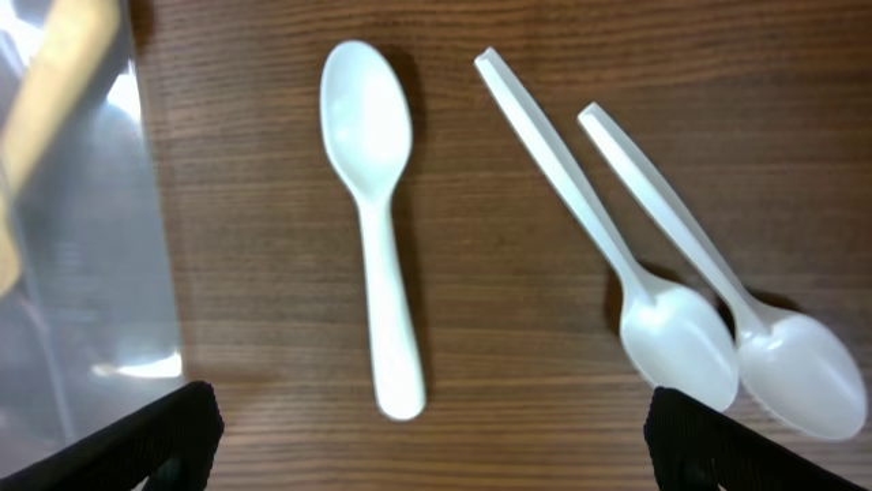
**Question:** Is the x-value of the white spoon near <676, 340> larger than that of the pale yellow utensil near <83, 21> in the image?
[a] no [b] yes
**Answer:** b

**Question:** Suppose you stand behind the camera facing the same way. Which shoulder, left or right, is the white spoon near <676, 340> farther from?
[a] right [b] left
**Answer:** b

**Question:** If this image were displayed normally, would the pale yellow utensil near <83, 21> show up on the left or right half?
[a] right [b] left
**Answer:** b

